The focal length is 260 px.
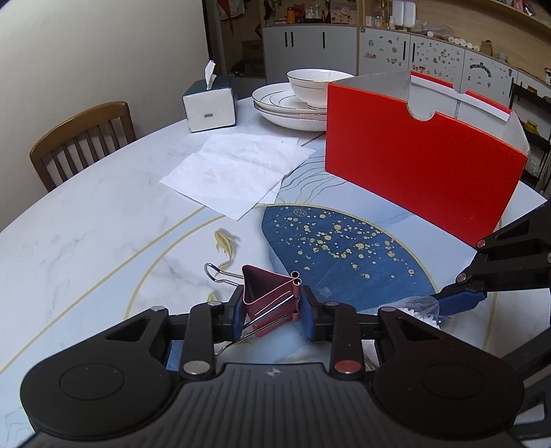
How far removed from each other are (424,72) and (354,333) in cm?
198.5

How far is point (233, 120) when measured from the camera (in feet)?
1.39

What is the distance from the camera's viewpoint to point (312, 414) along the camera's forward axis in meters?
0.04

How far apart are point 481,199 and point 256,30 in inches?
108.02

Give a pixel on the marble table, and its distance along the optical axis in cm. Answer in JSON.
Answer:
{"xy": [86, 224], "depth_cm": 26.2}

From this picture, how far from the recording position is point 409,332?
8.2cm

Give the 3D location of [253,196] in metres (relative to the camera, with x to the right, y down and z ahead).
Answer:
(-0.020, -0.035, 0.272)

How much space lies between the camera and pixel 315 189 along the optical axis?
0.908 feet

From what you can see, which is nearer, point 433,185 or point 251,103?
point 433,185

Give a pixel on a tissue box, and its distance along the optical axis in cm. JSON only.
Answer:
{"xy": [210, 103], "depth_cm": 39.5}

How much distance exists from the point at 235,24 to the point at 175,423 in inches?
124.03

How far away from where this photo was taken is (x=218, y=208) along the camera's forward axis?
0.26 meters

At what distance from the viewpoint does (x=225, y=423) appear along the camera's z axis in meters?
0.04

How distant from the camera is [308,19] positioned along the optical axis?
1753 mm

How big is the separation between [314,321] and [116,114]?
1024mm

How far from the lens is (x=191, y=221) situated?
0.825 feet

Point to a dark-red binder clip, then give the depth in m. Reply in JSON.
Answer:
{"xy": [270, 296], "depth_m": 0.133}

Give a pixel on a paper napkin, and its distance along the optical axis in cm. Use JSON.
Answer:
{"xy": [237, 172], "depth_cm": 30.3}

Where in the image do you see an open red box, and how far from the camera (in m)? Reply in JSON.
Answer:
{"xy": [423, 165], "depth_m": 0.205}

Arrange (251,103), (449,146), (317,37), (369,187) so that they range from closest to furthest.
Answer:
(449,146)
(369,187)
(251,103)
(317,37)

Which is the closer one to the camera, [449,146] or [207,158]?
[449,146]

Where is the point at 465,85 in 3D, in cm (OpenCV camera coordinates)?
(129.9, -97.1, 116.7)

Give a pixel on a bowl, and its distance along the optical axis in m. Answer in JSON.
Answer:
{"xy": [318, 83], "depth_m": 0.324}
